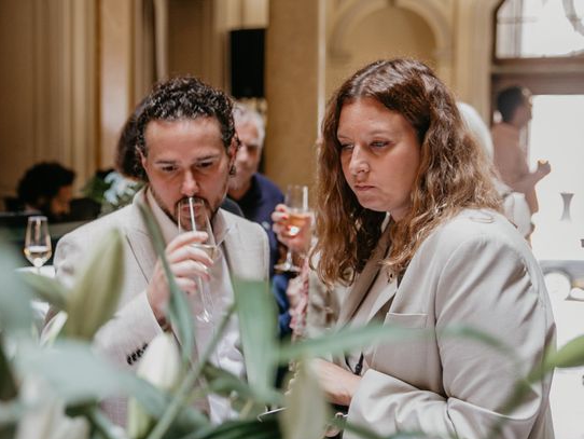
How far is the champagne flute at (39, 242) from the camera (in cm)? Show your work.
Edge pixels: (38, 215), (38, 269)
Real size ≈ 20.0 cm
Apparent size = 269 − 215 = 54 px
Focal length ≈ 890 px
Depth = focal length × real size ÷ apparent size = 890 × 20.0 ÷ 54 = 329.6 cm
